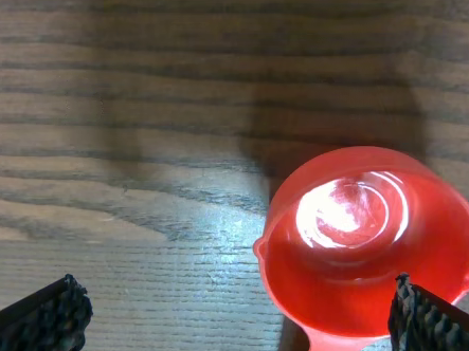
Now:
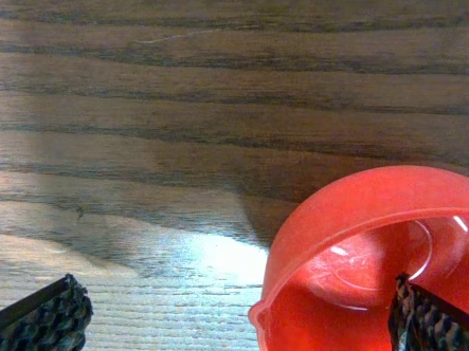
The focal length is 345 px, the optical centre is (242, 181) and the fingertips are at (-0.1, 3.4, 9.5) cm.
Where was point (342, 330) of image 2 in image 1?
[327, 279]
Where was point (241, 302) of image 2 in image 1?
[247, 260]
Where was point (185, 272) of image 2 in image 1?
[204, 235]
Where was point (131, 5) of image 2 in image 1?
[172, 37]
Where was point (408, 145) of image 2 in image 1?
[368, 136]
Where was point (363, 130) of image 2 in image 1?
[336, 125]
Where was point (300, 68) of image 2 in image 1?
[290, 81]
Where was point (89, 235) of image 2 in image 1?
[131, 206]
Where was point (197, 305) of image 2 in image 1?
[212, 263]
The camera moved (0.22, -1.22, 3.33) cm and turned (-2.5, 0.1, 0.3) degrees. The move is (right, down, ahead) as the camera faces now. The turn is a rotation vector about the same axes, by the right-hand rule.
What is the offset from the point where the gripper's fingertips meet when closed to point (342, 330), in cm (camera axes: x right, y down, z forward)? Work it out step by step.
In image 1: (327, 279)
Lens distortion: small
Corrected for the turn = (327, 279) rotated by (2.5, -0.1, -0.3) degrees = (326, 262)
Parallax in y = 262 - 330 = -68 px
Pixels from centre = 262 - 181 = 81 px
Depth = (focal length * move down - pixels from centre * move ahead) / parallax = (345 * (-1.22) - 81 * 3.33) / (-68) = (-420.9 - 269.73) / (-68) = -690.63 / (-68) = 10.2 cm
Right of the camera = (x - centre x) * depth / focal length = (342 - 242) * 10.2 / 345 = 3.0 cm
Down from the camera = (y - centre y) * depth / focal length = (330 - 181) * 10.2 / 345 = 4.4 cm
From the fingertips = (right, down, depth) - fingertips = (3.0, 4.4, 10.2) - (-0.1, 3.4, 9.5) = (3.1, 1.0, 0.7) cm
Is that point where the fingertips would close? maybe
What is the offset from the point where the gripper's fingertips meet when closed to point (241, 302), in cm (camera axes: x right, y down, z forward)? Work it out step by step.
In image 1: (247, 260)
Lens distortion: small
Corrected for the turn = (247, 260) rotated by (2.5, -0.1, -0.3) degrees = (247, 244)
Parallax in y = 244 - 302 = -58 px
Pixels from centre = 244 - 181 = 63 px
Depth = (focal length * move down - pixels from centre * move ahead) / parallax = (345 * (-1.22) - 63 * 3.33) / (-58) = (-420.9 - 209.79) / (-58) = -630.69 / (-58) = 10.9 cm
Right of the camera = (x - centre x) * depth / focal length = (241 - 242) * 10.9 / 345 = 0.0 cm
Down from the camera = (y - centre y) * depth / focal length = (302 - 181) * 10.9 / 345 = 3.8 cm
From the fingertips = (right, down, depth) - fingertips = (0.0, 3.8, 10.9) - (-0.1, 3.4, 9.5) = (0.1, 0.4, 1.4) cm
Is that point where the fingertips would close? maybe
